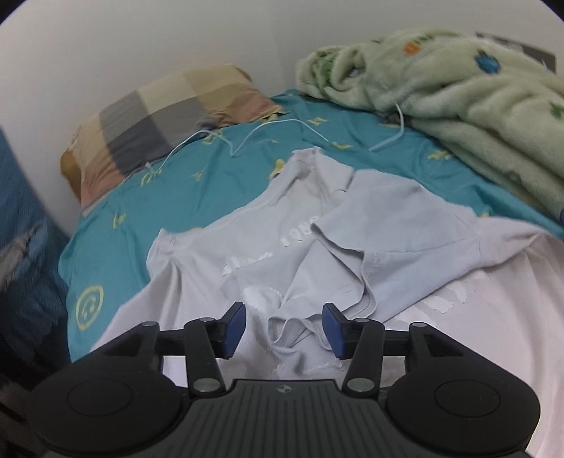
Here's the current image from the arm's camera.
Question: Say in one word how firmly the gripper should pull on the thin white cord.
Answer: Gently

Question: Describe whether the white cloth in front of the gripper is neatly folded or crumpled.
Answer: crumpled

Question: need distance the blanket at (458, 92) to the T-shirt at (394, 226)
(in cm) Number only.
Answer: 31.5

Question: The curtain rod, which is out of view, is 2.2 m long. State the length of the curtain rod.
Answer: The curtain rod is 2.2 m long.

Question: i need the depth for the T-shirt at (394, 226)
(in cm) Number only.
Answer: 23.1

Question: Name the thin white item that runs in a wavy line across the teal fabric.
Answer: a cord

